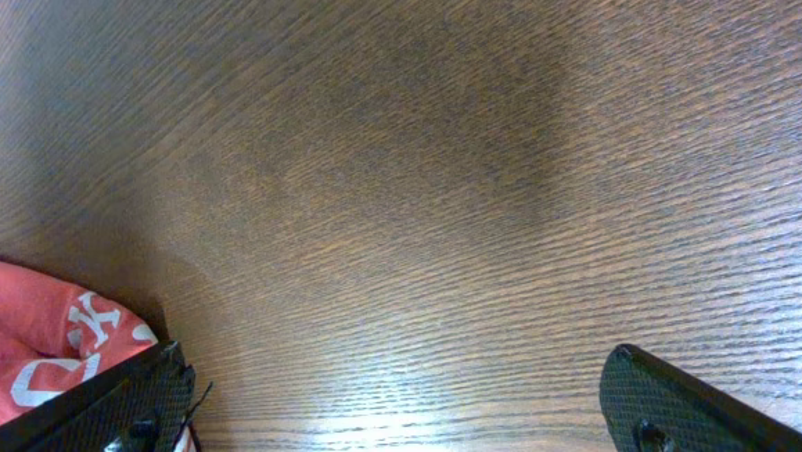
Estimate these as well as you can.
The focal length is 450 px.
> Tell me the along-axis distance from the gripper's tips to the cloth near (x=43, y=333). [cm]
14.1
> Can you see if the cloth near (x=43, y=333) is left of the fingertips? Write 1 for yes and 0 for no.
1
